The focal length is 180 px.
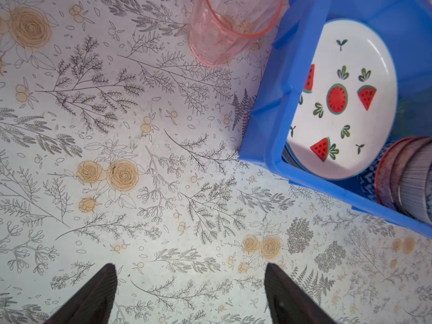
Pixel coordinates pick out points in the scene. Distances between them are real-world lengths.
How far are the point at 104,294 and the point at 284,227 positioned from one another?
309mm

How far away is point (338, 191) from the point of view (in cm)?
22.5

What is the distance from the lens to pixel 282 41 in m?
0.267

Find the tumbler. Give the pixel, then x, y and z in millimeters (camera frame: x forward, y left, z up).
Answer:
(229, 30), at (174, -11, 112)

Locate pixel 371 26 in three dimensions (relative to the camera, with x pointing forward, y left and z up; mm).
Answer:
(290, -210, 174)

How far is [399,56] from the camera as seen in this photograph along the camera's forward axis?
12.87 inches

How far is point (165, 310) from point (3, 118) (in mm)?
314

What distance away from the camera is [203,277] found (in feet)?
0.909

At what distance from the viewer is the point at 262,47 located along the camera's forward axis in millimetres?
294

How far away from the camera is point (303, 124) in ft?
0.933

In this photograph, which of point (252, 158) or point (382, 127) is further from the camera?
point (382, 127)

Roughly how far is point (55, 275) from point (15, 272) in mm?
43

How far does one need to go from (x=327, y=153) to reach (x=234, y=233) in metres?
0.185

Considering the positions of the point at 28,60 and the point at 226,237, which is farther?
the point at 226,237

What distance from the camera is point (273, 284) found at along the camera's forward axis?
0.087 meters

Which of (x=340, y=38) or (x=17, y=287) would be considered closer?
(x=17, y=287)

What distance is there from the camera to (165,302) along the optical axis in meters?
0.256

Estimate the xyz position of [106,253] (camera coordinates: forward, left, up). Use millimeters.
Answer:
(222, 147, -116)
